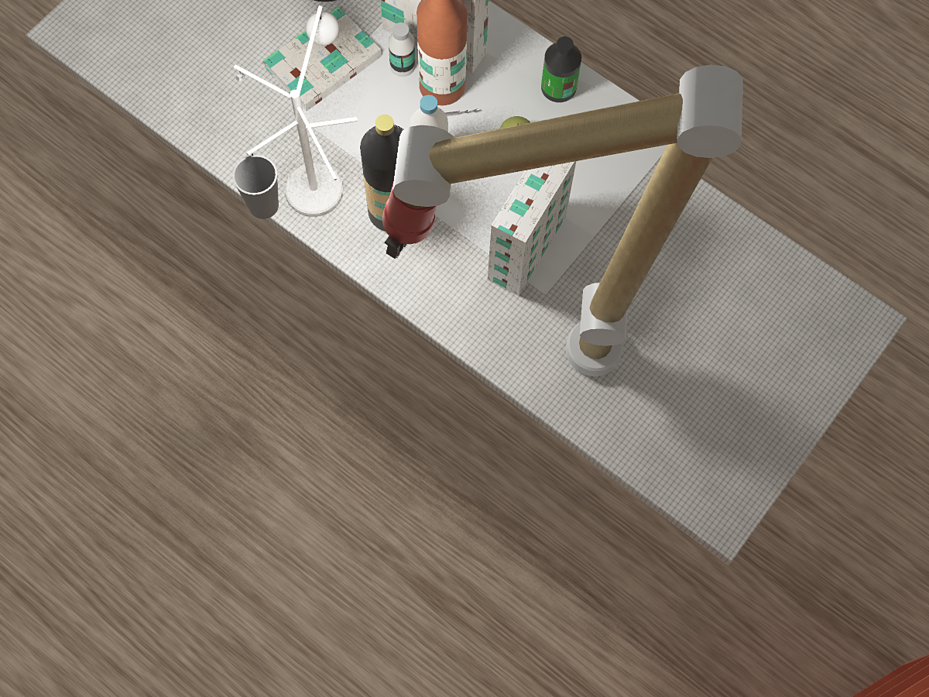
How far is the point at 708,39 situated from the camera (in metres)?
3.320

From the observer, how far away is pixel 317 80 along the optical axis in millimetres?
2458

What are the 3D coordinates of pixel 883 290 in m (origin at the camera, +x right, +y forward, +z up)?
(0.983, 3.081, 0.137)

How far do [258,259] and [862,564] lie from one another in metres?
1.529

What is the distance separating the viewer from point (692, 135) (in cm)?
151.7

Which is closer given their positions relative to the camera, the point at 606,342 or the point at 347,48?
the point at 606,342

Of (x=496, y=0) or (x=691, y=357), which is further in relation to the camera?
(x=496, y=0)

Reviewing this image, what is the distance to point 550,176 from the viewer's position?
2.173 m

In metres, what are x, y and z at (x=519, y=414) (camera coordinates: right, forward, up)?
(0.123, 2.961, -0.149)

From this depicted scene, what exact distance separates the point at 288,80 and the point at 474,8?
391 millimetres

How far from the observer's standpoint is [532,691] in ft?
9.011

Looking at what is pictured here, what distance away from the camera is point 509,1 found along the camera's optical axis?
10.995 ft

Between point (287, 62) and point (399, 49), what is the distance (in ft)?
0.726

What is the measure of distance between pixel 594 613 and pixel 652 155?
998 millimetres

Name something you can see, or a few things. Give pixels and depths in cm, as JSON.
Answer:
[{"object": "bottle", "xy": [402, 50], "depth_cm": 241.2}]

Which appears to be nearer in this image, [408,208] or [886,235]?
[408,208]

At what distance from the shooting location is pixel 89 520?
9.394 feet

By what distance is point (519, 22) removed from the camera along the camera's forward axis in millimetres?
2538
